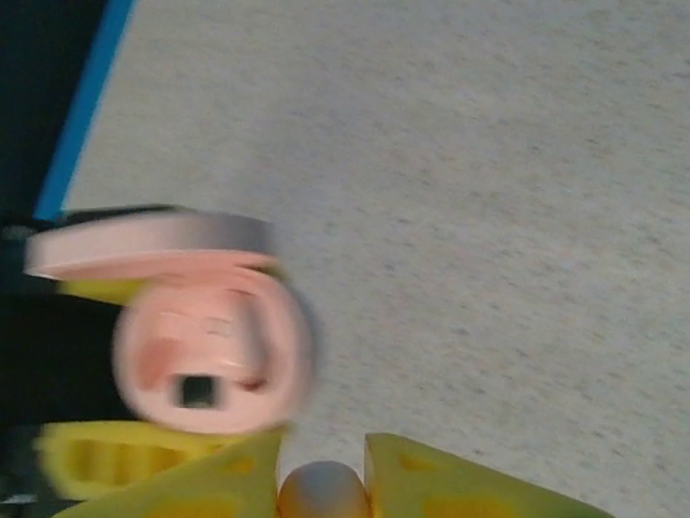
point (564, 106) vs point (212, 239) nearer: Point (212, 239)
range to point (357, 160): 45.1 centimeters
distance camera to point (438, 357): 38.5 centimeters
point (250, 489) z-depth: 7.1 centimeters
point (618, 354) depth estimate: 32.8 centimeters
point (251, 448) distance from lens: 8.3 centimeters
